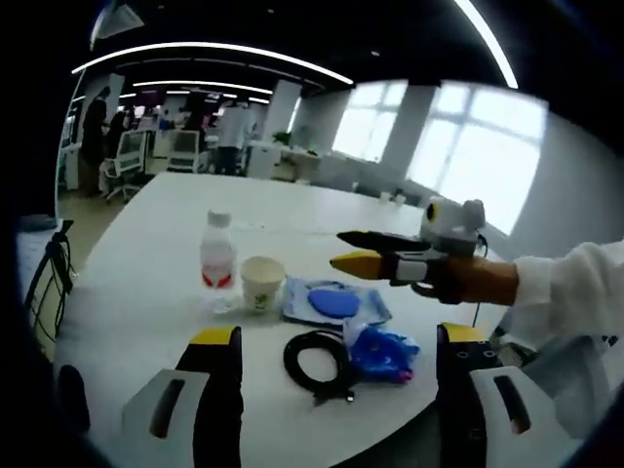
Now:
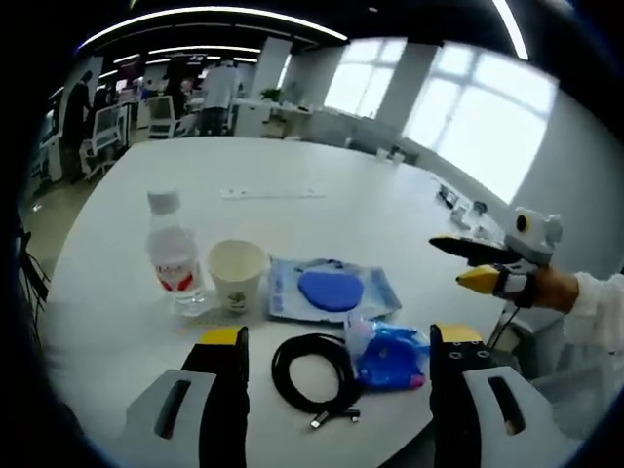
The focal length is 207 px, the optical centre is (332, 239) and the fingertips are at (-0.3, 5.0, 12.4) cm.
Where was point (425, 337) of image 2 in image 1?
[413, 342]
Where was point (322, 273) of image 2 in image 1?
[326, 290]
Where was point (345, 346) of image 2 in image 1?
[344, 343]
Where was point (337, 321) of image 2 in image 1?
[338, 324]
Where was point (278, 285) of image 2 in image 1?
[291, 295]
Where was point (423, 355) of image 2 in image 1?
[412, 355]
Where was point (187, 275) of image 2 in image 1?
[227, 275]
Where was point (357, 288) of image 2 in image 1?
[355, 302]
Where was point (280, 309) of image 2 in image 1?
[292, 312]
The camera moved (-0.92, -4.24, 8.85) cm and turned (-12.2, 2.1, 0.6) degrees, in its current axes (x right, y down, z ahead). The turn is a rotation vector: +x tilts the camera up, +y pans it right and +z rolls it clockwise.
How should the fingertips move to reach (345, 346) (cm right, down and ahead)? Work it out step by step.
Match in image 1: (344, 343)
Lens distortion: small
Without the rotation = (344, 343) rotated by (12.2, -2.1, -0.6) degrees = (337, 292)
Parallax in y = 292 − 346 = -54 px
Pixels from centre = 292 − 239 = 53 px
Depth = (focal length × move down − pixels from centre × move ahead) ÷ parallax = (207 × (-4.24) − 53 × 8.85) ÷ (-54) = (-877.68 − 469.05) ÷ (-54) = -1346.73 ÷ (-54) = 24.9 cm
Right of the camera ≈ 1.8 cm
Down from the camera ≈ 14.1 cm
Offset = (right, down, depth) − fingertips = (1.8, 14.1, 24.9) − (-0.3, 5.0, 12.4) = (2.1, 9.1, 12.5) cm
If I closed now, would that point be between the fingertips? no
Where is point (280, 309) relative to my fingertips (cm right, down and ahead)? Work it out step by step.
Match in image 1: (292, 312)
Lens distortion: small
Without the rotation = (292, 312) rotated by (12.2, -2.1, -0.6) degrees = (287, 266)
Parallax in y = 266 − 309 = -43 px
Pixels from centre = 266 − 239 = 27 px
Depth = (focal length × move down − pixels from centre × move ahead) ÷ parallax = (207 × (-4.24) − 27 × 8.85) ÷ (-43) = (-877.68 − 238.95) ÷ (-43) = -1116.63 ÷ (-43) = 26.0 cm
Right of the camera ≈ -6.9 cm
Down from the camera ≈ 9.3 cm
Offset = (right, down, depth) − fingertips = (-6.9, 9.3, 26.0) − (-0.3, 5.0, 12.4) = (-6.6, 4.3, 13.6) cm
If I closed now, would that point be between the fingertips? no
